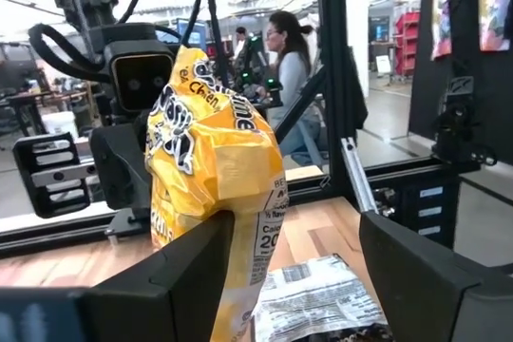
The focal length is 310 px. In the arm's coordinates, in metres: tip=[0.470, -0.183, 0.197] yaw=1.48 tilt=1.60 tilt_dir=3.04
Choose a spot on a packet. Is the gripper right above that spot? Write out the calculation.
Packet: at (214, 142)
Where the gripper would land: below the image
Error right in the image: about -0.024 m
Error up in the image: about 0.001 m
Image right, in the arm's axes = (cos(yaw), sin(yaw)) = (cos(1.48), sin(1.48)) = (0.091, 0.996)
Image up, in the arm's axes = (-sin(yaw), cos(yaw)) = (-0.996, 0.091)
Move = error right * image right + error up * image up = -0.024 * (0.091, 0.996) + 0.001 * (-0.996, 0.091) = (-0.003, -0.024) m
New position = tip + move = (0.470, -0.183) + (-0.003, -0.024) = (0.467, -0.207) m
Distance to move = sqrt((-0.003)^2 + (-0.024)^2) = 0.024 m
Lined up (within 0.02 m)? 0.024 >= 0.02, so no
